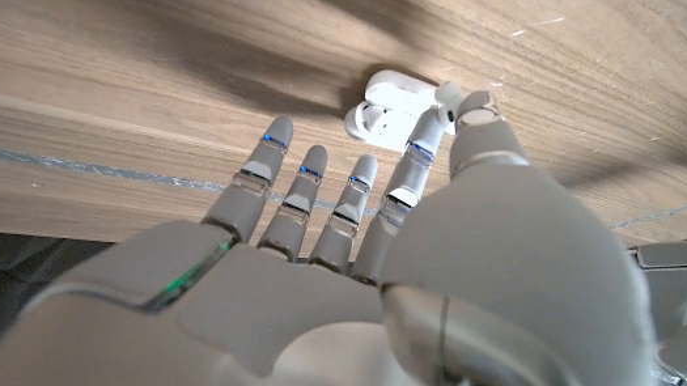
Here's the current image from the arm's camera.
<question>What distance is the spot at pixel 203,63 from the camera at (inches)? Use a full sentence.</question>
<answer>The camera sees the spot at pixel 203,63 at a depth of 6.6 in.</answer>
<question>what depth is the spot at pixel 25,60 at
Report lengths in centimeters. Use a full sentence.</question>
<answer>From the viewpoint of this photo, the spot at pixel 25,60 is 16.2 cm away.</answer>
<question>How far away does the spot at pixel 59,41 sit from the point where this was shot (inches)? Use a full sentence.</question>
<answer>Along the camera's viewing axis, the spot at pixel 59,41 is 6.0 in out.</answer>
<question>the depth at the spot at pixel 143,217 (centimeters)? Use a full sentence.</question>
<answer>The distance from the camera to the spot at pixel 143,217 is 37.0 cm.</answer>
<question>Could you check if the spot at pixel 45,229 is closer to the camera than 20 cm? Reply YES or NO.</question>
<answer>NO</answer>
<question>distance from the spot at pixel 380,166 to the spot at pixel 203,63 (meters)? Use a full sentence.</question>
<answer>A straight line from the spot at pixel 380,166 to the spot at pixel 203,63 would be 0.164 m long.</answer>
